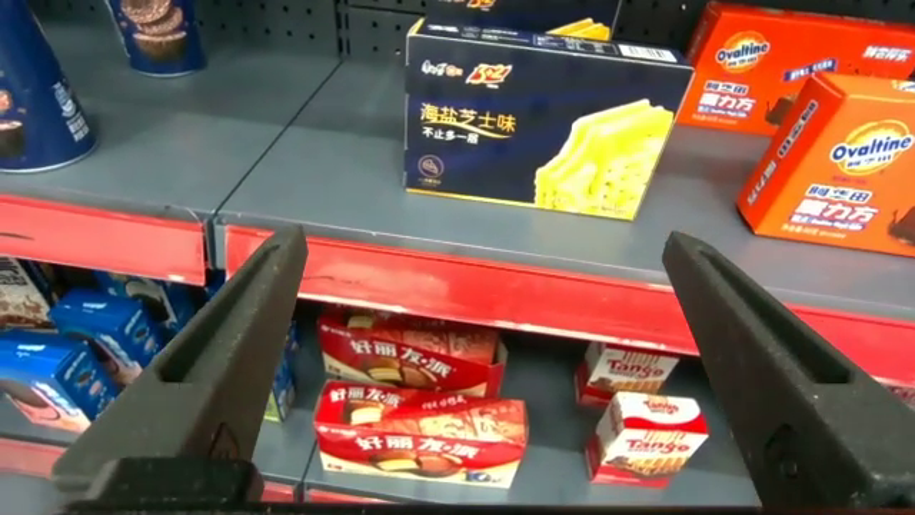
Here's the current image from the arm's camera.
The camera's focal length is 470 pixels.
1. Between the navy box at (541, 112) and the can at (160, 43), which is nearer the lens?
the navy box
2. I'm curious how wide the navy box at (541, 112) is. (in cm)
about 11.2cm
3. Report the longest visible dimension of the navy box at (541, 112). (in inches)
about 6.8in
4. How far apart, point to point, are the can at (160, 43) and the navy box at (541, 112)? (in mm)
about 359mm
